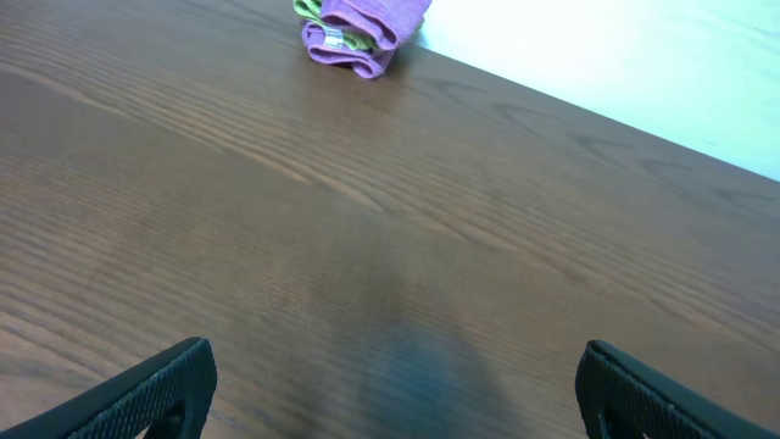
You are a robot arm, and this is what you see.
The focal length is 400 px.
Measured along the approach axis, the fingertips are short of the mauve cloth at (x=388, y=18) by 0.39 m.
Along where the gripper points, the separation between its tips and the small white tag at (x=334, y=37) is 0.41 m.
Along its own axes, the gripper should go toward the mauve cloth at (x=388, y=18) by 0.01 m to the left and 0.08 m up.
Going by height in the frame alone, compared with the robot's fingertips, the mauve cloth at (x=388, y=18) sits higher.
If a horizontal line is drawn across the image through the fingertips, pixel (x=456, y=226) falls above it.
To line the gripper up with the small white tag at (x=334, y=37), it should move 0.07 m to the left and 0.06 m up.
